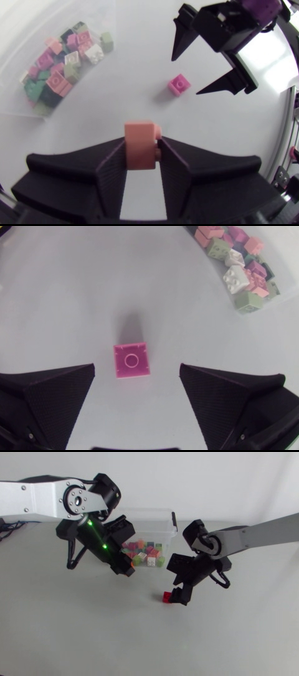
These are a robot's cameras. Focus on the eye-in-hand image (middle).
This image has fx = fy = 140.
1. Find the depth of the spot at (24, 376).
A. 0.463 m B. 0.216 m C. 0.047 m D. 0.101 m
C. 0.047 m
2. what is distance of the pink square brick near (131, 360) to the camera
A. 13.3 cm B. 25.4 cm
A. 13.3 cm
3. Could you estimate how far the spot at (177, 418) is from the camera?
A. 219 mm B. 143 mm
B. 143 mm
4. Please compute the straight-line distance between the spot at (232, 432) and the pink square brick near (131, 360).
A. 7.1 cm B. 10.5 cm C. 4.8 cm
B. 10.5 cm
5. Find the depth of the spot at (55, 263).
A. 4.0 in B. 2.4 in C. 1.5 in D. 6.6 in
D. 6.6 in
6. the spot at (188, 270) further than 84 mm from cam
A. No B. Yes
B. Yes
